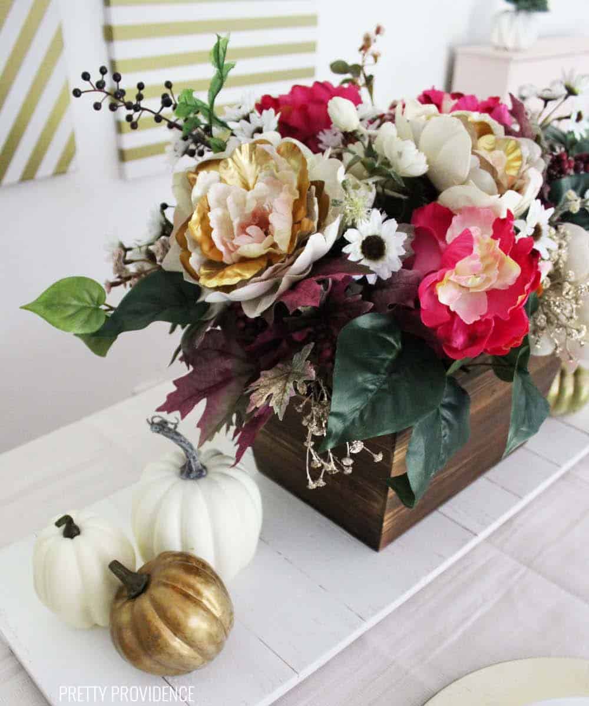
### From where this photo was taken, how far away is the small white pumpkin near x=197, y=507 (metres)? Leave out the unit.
0.773

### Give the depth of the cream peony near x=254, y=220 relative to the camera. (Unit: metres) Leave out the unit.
0.718

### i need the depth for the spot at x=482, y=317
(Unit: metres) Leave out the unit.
0.713

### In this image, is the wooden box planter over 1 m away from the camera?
No.

